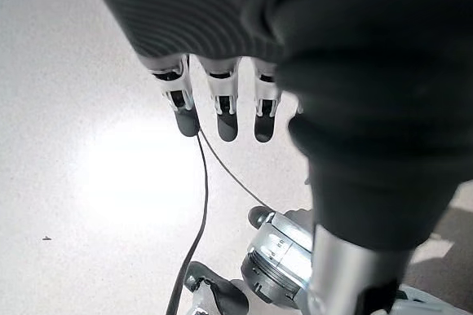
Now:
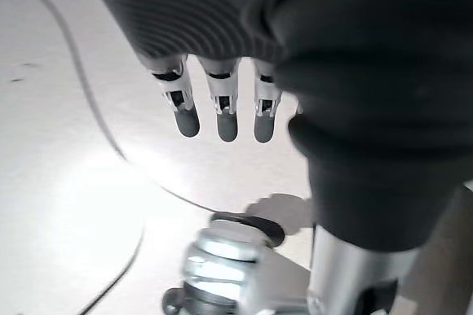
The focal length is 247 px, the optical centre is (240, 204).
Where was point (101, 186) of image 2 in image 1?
[162, 146]
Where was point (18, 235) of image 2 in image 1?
[73, 165]
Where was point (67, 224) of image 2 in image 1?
[120, 170]
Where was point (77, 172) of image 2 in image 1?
[145, 126]
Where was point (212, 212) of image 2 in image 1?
[253, 203]
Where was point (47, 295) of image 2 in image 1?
[79, 229]
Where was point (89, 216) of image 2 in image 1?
[142, 170]
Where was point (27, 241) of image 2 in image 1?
[79, 173]
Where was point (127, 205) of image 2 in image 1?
[180, 171]
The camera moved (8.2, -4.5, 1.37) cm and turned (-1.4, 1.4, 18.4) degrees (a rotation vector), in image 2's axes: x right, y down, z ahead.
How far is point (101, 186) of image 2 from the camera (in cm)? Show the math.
Match in image 1: (162, 146)
Lens distortion: small
With the camera's turn undone = (162, 146) rotated by (1.4, -1.4, -18.4) degrees = (139, 168)
Parallax in x = 139 - 101 = 38 px
Pixels from centre = 139 - 240 = -101 px
Depth = (focal length * move right - pixels from centre * move ahead) / parallax = (247 * 8.2 - (-101) * 1.37) / 38 = (2025.4 - (-138.37)) / 38 = 2163.77 / 38 = 56.9 cm
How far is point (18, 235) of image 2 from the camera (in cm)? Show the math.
Match in image 1: (73, 165)
Lens distortion: too large to triangulate
Estimated depth: about 55.8 cm
